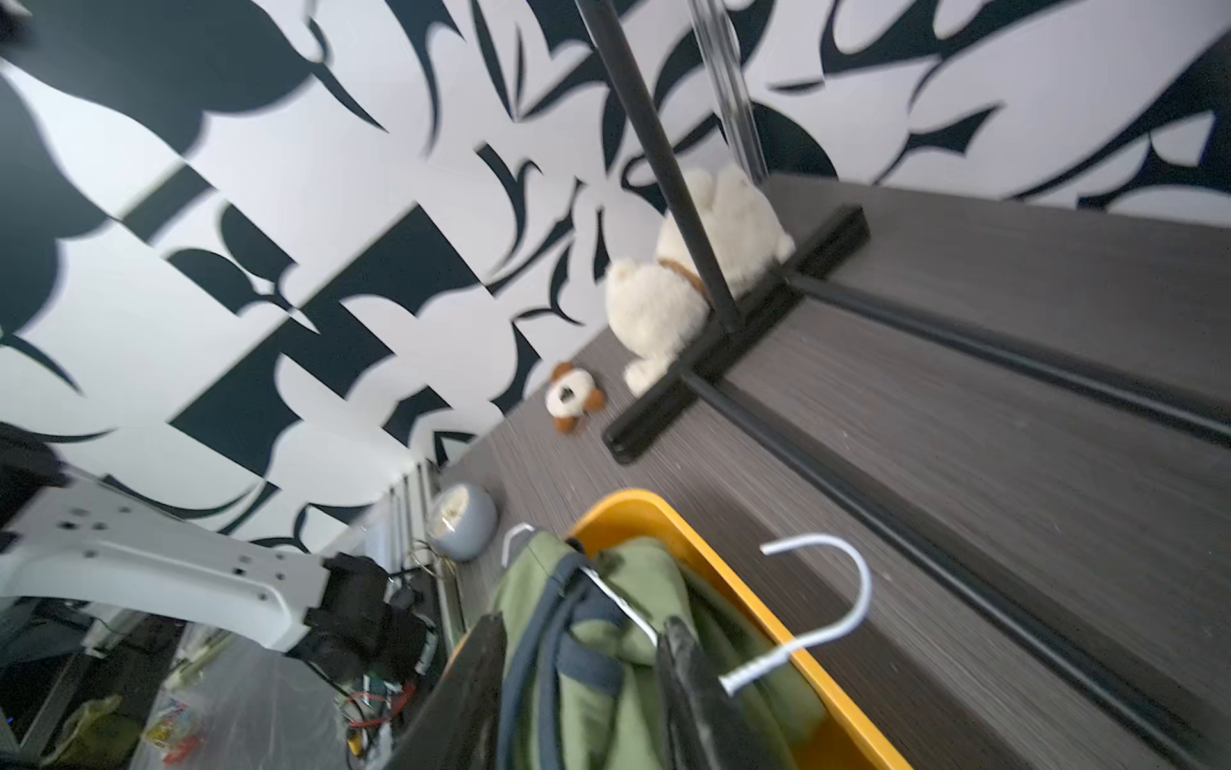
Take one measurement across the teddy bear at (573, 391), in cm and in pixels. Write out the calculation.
Physical span ≈ 7.4 cm
Endpoints: (548, 410), (593, 377)
Span in pixels = √((593 − 548)² + (410 − 377)²) = 56 px
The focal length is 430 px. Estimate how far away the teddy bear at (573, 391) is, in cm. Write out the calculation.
Distance from the camera = focal length × physical span ÷ span in pixels = 430 × 7.4 ÷ 56 = 56.8 cm
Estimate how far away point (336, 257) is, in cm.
56.6
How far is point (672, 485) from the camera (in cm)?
44.5
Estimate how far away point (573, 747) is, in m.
0.207
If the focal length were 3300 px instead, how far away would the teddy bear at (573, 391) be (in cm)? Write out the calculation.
Distance from the camera = focal length × physical span ÷ span in pixels = 3300 × 7.4 ÷ 56 = 436.1 cm
